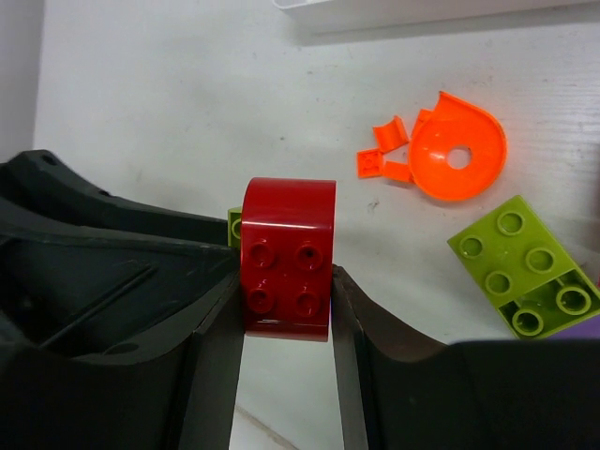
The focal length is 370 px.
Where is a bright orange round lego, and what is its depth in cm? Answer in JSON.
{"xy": [457, 124], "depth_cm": 18.6}
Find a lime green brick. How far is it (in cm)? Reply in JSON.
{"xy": [523, 271], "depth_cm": 13.2}
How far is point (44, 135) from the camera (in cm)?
51.0
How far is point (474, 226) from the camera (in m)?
0.142
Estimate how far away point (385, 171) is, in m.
0.210
